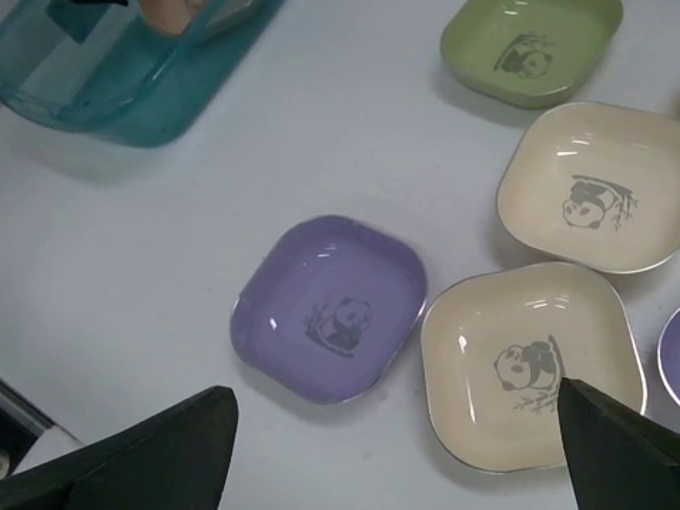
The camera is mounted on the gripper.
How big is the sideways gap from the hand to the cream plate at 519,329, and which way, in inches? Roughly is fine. right by 3 in
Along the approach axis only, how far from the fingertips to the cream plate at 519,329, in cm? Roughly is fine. 19 cm
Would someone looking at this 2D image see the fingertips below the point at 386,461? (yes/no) no
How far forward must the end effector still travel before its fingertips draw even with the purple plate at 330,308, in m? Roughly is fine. 0.23 m
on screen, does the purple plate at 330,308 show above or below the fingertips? above
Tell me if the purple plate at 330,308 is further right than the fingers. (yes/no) no
